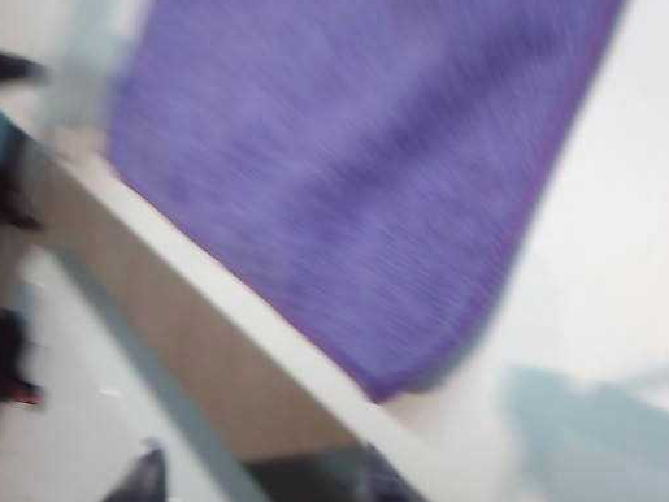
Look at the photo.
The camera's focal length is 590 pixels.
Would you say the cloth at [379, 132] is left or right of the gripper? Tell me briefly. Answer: Confirmed: right.
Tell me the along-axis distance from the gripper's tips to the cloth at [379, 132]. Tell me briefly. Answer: Roughly 5.2 inches.
